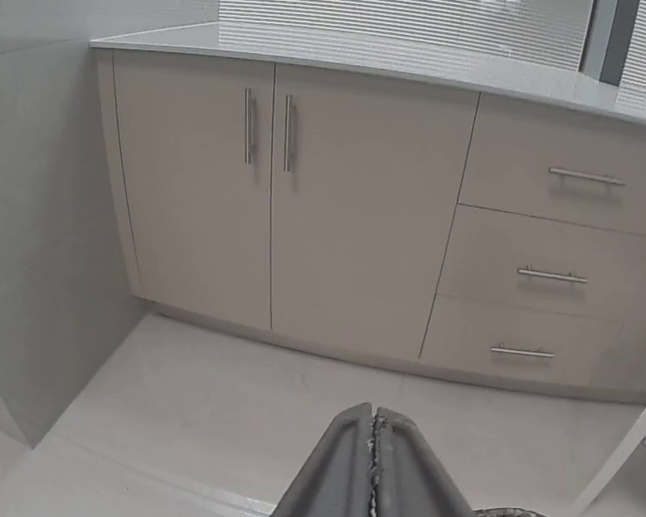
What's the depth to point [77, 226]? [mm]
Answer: About 906 mm.
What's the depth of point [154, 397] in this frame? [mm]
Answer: About 1041 mm.
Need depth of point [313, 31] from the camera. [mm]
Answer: About 1073 mm.
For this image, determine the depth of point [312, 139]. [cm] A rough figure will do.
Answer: About 79 cm.
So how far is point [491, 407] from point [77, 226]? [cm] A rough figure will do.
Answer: About 110 cm.
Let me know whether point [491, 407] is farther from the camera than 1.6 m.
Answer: No.
